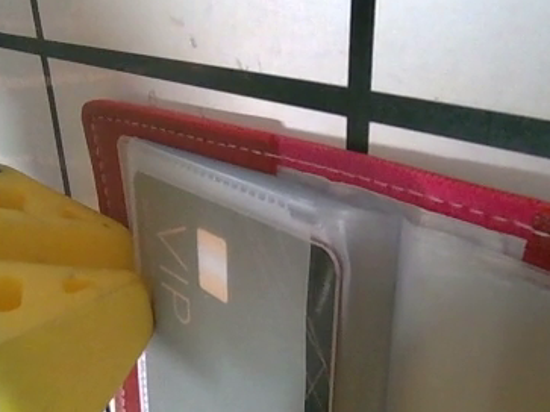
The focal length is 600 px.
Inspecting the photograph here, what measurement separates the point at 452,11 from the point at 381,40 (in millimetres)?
10

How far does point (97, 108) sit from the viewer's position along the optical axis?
0.13 metres

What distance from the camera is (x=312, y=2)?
0.08m

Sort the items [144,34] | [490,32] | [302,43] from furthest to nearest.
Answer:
[144,34], [302,43], [490,32]

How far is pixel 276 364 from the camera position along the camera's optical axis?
0.09m

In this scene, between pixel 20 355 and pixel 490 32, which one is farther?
pixel 20 355

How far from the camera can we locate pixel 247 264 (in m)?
0.09

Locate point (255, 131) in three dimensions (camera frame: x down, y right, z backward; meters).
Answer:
(-0.012, -0.003, -0.097)

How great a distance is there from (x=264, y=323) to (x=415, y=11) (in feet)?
0.15

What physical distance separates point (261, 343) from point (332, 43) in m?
0.04

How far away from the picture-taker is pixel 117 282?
10.9cm

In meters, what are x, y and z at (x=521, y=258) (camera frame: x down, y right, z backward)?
(0.006, 0.028, -0.066)

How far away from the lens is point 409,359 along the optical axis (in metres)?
0.08

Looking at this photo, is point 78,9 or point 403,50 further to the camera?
point 78,9

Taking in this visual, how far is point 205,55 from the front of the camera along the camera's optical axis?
103 millimetres

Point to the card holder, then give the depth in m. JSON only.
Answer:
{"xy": [446, 191], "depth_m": 0.073}

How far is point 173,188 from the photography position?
0.10 metres

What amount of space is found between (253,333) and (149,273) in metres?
0.03
